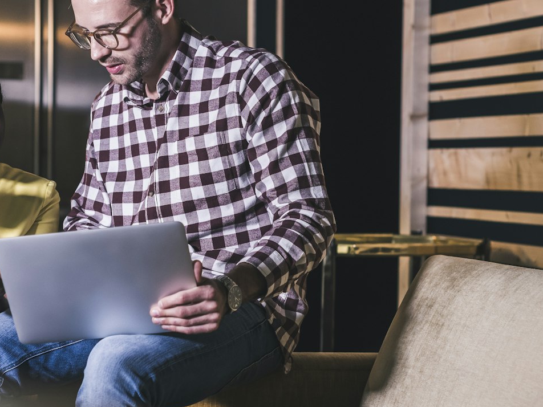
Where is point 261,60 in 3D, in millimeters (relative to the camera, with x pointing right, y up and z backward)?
(-21, 295, -2076)

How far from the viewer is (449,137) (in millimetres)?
3749

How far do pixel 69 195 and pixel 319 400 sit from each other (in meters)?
3.88

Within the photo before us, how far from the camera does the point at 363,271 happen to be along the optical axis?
13.3 ft

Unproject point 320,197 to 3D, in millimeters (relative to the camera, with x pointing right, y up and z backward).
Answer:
(97, 12, -2012)

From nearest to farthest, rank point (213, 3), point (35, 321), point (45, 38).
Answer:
point (35, 321), point (213, 3), point (45, 38)

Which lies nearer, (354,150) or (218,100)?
(218,100)

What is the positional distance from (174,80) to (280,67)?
24 cm

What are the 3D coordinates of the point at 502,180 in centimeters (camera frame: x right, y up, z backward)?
(78, 8, -346)

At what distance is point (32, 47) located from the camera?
5.63 meters

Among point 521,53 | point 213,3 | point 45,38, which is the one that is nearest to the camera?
point 521,53

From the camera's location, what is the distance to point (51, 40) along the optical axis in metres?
5.64

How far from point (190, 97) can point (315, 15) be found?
6.19 ft

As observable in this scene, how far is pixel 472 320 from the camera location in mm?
1827

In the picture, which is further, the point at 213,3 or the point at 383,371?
the point at 213,3

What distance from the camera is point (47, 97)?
5675 millimetres

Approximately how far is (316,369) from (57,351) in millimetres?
541

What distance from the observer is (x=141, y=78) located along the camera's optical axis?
2193 millimetres

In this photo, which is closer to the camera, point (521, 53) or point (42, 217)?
point (42, 217)

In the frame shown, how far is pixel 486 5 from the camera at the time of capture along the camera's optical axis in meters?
3.56

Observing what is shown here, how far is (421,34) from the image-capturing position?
387cm

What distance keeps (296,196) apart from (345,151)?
2.03 m

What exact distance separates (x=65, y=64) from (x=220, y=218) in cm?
383
